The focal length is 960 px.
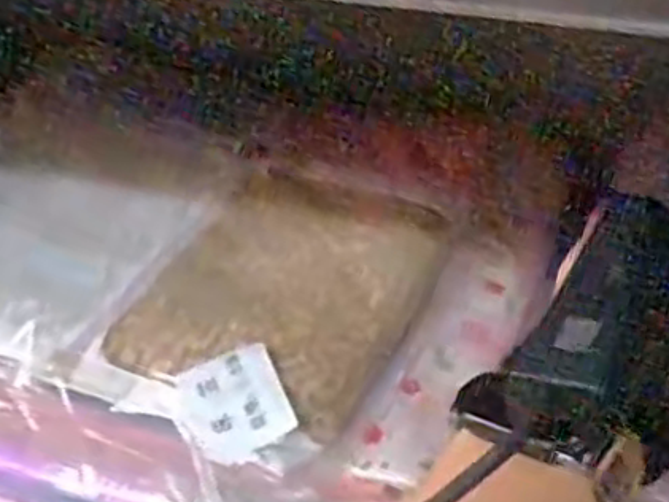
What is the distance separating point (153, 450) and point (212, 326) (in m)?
0.06

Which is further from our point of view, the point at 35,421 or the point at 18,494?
the point at 18,494

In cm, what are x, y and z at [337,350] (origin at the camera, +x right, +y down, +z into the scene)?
(0.3, 4.4, 43.4)

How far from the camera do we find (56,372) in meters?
0.47

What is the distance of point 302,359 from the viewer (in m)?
0.44

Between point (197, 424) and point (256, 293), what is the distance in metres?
0.07

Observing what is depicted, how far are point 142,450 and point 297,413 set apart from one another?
0.07m

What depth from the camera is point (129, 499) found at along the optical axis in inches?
19.39

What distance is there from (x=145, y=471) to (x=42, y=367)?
0.07 metres

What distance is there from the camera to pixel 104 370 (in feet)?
1.52

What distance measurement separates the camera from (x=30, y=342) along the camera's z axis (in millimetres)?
482

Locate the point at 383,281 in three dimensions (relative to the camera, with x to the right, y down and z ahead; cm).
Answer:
(2.4, 1.4, 44.6)

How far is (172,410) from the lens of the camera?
0.43 metres

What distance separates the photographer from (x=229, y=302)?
1.523 feet

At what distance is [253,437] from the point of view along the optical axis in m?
0.42

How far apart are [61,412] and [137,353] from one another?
43 millimetres

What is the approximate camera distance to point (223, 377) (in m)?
0.43

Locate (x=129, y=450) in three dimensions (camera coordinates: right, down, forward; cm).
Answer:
(-8.6, 8.7, 44.0)

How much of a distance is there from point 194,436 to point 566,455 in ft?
0.68
